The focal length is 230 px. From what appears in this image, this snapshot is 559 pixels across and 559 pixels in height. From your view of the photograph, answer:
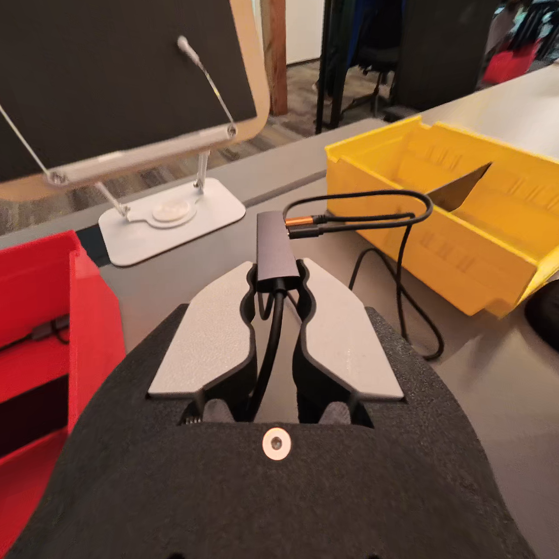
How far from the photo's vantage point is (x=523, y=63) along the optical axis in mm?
2991

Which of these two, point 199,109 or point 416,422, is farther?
point 199,109

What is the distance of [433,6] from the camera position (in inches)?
36.71

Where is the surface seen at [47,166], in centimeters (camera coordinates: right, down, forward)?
(-22.7, -11.0, 22.9)

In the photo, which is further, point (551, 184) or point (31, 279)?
point (551, 184)

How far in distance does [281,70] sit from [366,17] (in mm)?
851

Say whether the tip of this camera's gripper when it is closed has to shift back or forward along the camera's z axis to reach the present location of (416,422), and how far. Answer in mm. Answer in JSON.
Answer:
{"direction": "back", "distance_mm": 87}

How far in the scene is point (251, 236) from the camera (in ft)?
1.248

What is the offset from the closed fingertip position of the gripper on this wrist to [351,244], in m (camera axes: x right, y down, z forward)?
(0.113, -0.046, 0.219)

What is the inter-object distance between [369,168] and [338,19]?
8.893 feet

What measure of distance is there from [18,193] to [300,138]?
99.30 inches

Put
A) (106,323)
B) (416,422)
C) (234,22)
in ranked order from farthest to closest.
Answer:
(234,22) → (106,323) → (416,422)

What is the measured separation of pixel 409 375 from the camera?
68 mm

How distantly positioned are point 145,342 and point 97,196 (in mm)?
2286

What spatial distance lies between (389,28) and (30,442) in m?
3.423

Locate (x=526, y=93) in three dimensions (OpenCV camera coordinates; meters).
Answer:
(0.920, -0.692, 0.872)

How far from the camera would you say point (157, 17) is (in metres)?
0.235

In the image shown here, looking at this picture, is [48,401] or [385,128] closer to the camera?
[48,401]

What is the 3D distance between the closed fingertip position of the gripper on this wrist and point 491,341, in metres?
0.276

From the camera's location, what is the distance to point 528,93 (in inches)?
34.02

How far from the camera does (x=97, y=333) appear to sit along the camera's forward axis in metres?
0.203

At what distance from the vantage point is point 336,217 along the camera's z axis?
17.5cm

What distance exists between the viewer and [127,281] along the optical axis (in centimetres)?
32.8

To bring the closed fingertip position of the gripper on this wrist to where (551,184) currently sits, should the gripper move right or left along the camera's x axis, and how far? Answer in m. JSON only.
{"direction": "right", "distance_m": 0.358}

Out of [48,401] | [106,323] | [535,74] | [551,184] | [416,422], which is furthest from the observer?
[535,74]

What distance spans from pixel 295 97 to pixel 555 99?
305.8cm

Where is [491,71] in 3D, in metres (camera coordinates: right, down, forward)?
(2.864, -2.809, 3.171)
